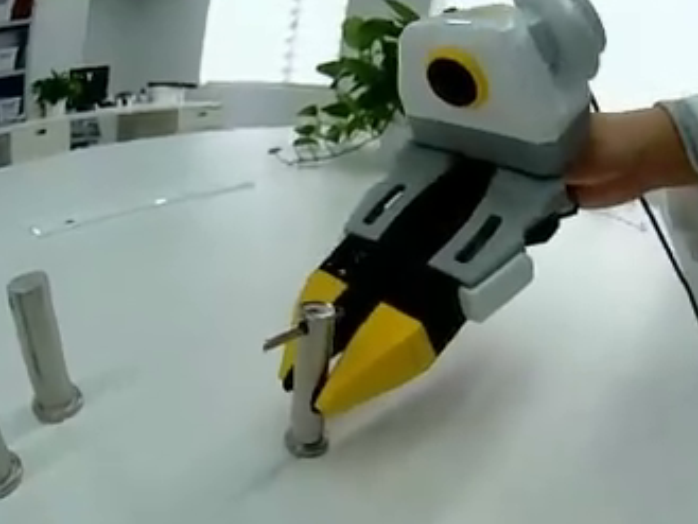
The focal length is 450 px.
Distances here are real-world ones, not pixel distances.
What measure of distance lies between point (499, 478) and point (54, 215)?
505 millimetres

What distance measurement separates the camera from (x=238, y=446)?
167 millimetres

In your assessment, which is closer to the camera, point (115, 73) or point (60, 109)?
point (60, 109)

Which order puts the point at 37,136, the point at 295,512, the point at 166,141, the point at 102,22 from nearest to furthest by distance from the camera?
the point at 295,512
the point at 166,141
the point at 37,136
the point at 102,22

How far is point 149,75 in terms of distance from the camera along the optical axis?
14.213 feet

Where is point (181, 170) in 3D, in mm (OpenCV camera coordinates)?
(-258, -151, 659)

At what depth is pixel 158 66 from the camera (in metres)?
4.220

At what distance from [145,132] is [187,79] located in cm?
103.3

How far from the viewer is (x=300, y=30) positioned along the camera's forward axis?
10.338ft

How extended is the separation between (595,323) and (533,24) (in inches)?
10.67

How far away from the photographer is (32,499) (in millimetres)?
121

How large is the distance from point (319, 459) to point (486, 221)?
116 millimetres

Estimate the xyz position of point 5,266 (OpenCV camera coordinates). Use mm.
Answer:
(-293, -15, 303)

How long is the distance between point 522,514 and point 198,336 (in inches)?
7.47

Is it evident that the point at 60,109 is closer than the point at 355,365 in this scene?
No

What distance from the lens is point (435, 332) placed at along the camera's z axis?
156mm

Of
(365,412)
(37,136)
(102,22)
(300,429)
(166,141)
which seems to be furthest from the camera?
(102,22)

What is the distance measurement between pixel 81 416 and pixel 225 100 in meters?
3.902

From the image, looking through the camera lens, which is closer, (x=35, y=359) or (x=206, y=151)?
(x=35, y=359)

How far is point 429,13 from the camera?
2.452 meters

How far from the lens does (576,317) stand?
13.27 inches

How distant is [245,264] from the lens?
1.120ft

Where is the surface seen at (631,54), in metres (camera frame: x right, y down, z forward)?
(1.439, -1.200, 1.863)
